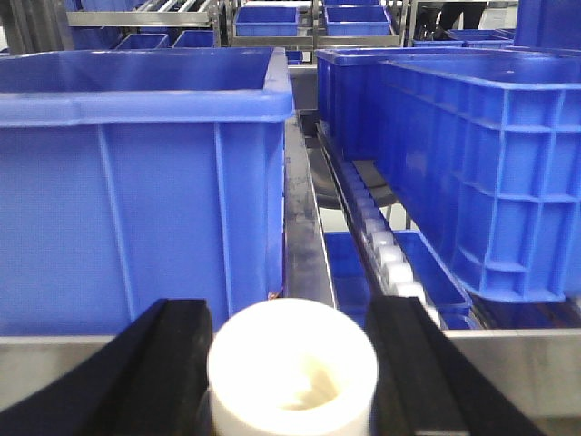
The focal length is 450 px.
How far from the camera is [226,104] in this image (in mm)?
238

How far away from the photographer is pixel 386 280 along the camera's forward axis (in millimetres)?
399

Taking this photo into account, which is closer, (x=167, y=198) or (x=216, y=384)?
(x=216, y=384)

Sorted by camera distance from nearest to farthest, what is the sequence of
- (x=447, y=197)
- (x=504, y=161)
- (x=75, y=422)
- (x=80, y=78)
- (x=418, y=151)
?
(x=75, y=422), (x=504, y=161), (x=447, y=197), (x=418, y=151), (x=80, y=78)

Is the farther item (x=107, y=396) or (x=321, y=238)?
(x=321, y=238)

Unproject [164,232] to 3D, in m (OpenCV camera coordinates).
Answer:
(-0.072, 0.020, 0.276)

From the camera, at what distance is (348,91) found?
0.69m

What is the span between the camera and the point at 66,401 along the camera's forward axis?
70 millimetres

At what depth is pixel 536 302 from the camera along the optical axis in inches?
13.35

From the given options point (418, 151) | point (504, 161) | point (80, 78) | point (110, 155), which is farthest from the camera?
point (80, 78)

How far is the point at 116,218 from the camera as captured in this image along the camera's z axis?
0.27 meters

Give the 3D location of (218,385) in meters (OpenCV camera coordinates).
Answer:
(-0.012, 0.034, 0.083)

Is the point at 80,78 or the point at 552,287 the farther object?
the point at 80,78

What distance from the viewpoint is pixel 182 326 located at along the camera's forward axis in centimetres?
9.9

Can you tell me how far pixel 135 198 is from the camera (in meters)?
0.27

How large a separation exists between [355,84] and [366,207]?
0.24 metres

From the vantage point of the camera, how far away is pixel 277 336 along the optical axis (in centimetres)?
9.7

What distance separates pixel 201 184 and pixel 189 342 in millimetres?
176

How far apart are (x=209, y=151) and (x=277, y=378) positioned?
179 millimetres

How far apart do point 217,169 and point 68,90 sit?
0.51 m

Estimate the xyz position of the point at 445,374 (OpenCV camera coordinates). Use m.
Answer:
(0.029, 0.031, 0.081)

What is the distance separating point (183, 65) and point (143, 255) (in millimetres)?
451
